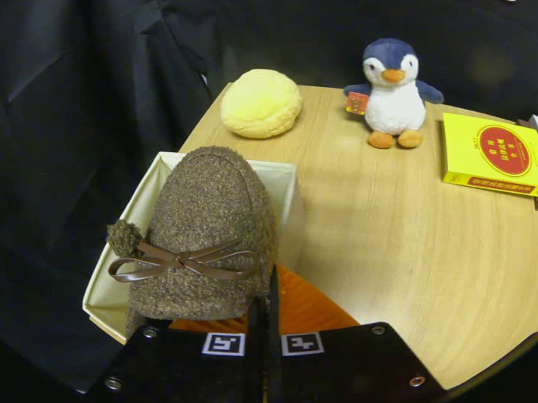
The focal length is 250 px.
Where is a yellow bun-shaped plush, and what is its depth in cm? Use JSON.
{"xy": [260, 103], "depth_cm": 44.4}
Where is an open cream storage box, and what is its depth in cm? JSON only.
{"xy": [289, 180], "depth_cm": 26.0}
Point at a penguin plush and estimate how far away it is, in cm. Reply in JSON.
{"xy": [394, 93], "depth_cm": 37.8}
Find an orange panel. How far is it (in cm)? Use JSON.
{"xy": [307, 309], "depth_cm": 9.0}
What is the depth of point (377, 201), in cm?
38.3
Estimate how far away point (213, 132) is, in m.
0.571
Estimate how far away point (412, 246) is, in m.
0.321
